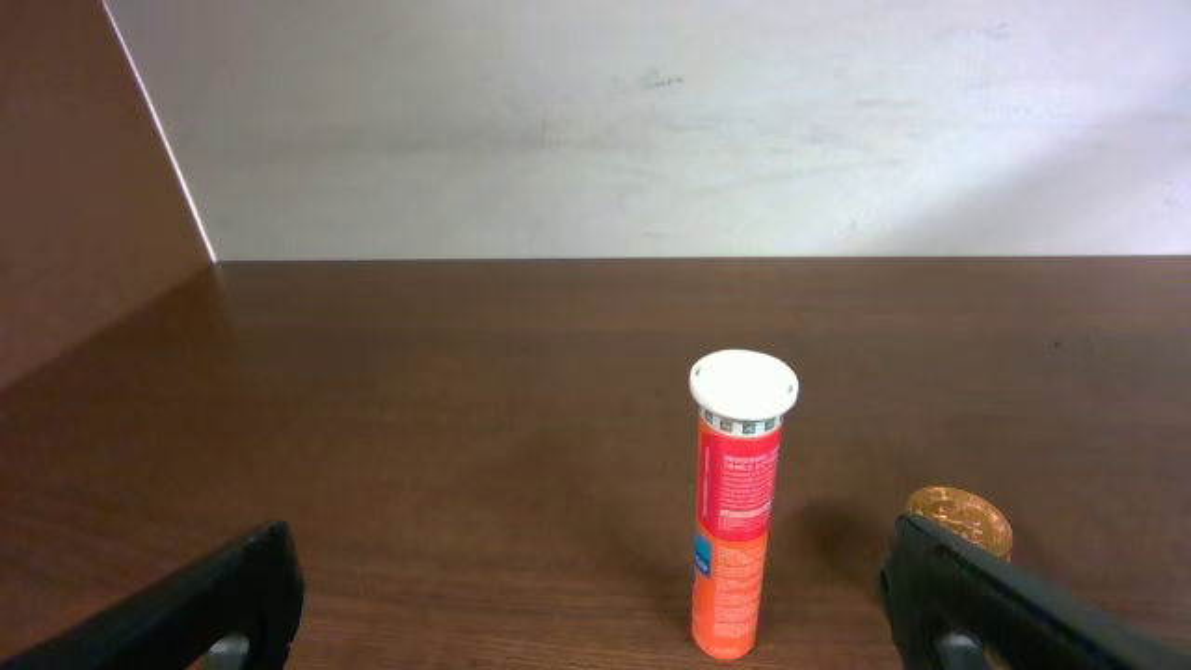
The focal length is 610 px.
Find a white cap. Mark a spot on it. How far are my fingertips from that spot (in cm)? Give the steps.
Where the fingertips would meet: pixel (592, 550), depth ≈ 9.5 cm
White cap: pixel (741, 382), depth ≈ 18.8 cm
Ahead = object depth − fingertip depth = 18.8 − 9.5 = 9.3 cm
Right of the fingertips ≈ 4.5 cm
Down from the fingertips ≈ -1.9 cm
Distance = √(ahead² + right² + down²) = √(9.3² + 4.5² + (-1.9)²) = 10.5 cm
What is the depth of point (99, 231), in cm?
57.3
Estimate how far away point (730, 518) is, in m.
0.199
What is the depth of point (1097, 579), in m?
0.273
